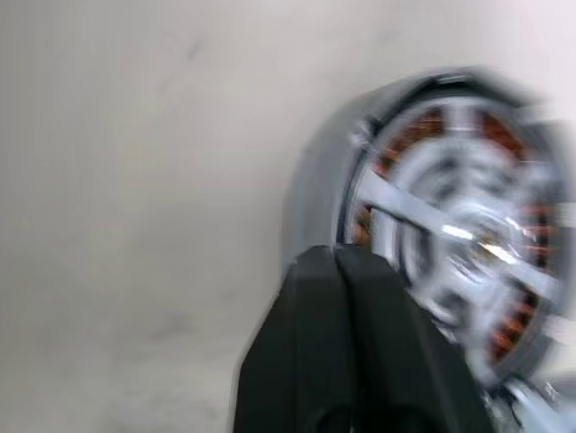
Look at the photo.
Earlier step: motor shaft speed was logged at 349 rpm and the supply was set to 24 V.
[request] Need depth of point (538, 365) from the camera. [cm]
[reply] 13.8
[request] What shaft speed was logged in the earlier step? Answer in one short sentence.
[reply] The logged shaft speed was 349 rpm.
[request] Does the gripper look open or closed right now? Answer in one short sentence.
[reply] The gripper looks closed, with its two fingers together.
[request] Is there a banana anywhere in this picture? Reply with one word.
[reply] No
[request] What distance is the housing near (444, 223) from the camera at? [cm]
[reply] 12.5
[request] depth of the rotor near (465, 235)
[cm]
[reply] 12.7
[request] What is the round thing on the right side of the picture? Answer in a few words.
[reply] A motor with copper windings
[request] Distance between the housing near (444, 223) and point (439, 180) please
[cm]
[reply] 1.1
